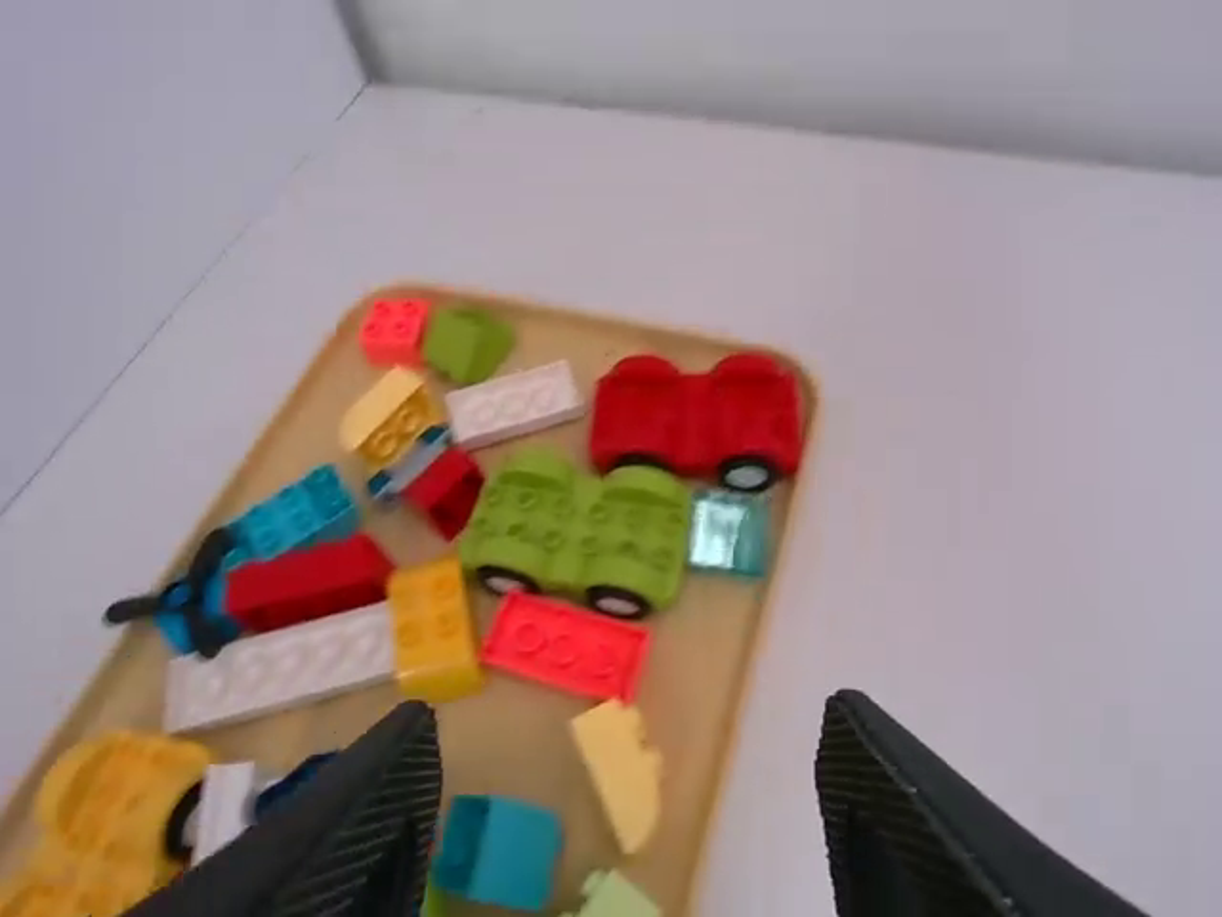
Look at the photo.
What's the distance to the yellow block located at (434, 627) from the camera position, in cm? About 30.3 centimetres
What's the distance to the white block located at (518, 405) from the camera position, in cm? About 36.9 centimetres
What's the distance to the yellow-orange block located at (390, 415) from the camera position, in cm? About 35.6 centimetres
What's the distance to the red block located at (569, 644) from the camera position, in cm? About 30.1 centimetres
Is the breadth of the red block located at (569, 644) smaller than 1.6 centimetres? No
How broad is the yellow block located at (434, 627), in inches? About 1.3 inches
